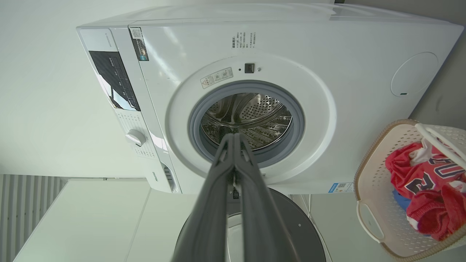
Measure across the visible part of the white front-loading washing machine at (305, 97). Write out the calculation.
Real size ≈ 80.2 cm
Opposite edges: (109, 99), (420, 97)
Size in pixels = √((420 − 109)² + (99 − 97)²) = 311 px
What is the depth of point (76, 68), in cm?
97.2
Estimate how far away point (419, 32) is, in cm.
34.9
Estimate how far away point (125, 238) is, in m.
1.133
